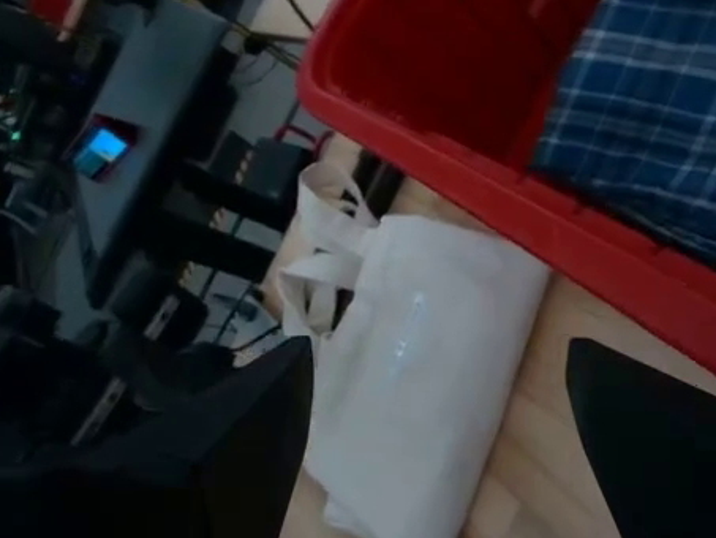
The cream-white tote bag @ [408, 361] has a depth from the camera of 47.7 cm.
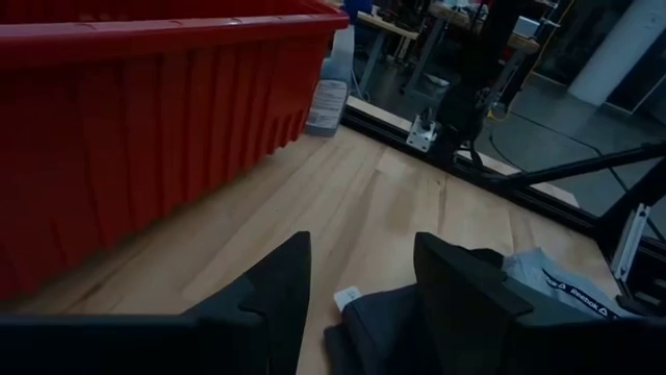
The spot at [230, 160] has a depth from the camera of 42.4 cm.
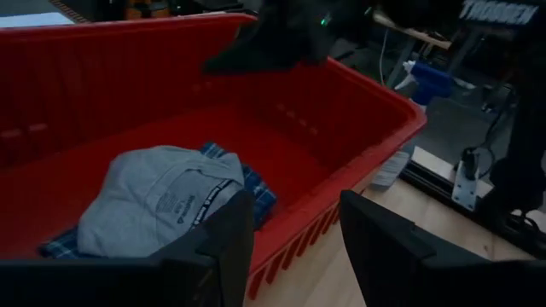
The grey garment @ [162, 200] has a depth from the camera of 37.9 cm.
